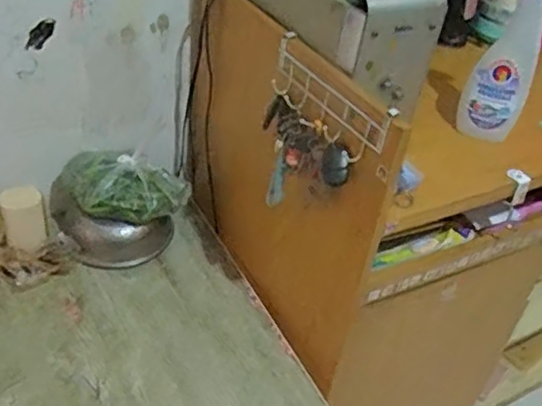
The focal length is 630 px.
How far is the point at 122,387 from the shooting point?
99.5 centimetres

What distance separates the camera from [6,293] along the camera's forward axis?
111.3 cm

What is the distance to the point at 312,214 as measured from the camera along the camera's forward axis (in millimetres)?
936

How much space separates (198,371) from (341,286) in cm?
28.6

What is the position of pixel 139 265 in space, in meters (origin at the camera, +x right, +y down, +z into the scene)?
(-0.252, 0.120, 1.199)

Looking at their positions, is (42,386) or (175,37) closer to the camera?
(42,386)

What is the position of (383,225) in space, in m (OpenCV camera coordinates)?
(0.152, 0.031, 0.849)

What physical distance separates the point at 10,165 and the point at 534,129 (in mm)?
973

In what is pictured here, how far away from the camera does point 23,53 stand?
42.79 inches

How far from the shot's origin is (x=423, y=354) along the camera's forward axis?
4.326 ft

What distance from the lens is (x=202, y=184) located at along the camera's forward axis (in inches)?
51.23

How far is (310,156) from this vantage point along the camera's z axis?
2.917 ft

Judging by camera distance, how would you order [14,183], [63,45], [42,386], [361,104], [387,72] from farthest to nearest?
[14,183] → [63,45] → [42,386] → [387,72] → [361,104]

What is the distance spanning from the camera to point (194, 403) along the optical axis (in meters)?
0.990

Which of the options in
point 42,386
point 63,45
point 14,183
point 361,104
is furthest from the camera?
point 14,183

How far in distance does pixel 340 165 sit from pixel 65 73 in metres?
0.598

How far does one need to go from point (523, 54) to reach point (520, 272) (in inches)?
18.73

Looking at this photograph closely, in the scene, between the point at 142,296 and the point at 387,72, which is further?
the point at 142,296

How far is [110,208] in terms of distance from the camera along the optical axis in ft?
3.743

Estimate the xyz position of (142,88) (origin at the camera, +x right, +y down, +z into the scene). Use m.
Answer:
(-0.252, -0.226, 1.231)

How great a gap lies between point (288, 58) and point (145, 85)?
42.2 cm

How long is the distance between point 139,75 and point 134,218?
0.284 meters

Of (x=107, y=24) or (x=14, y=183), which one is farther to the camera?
(x=14, y=183)
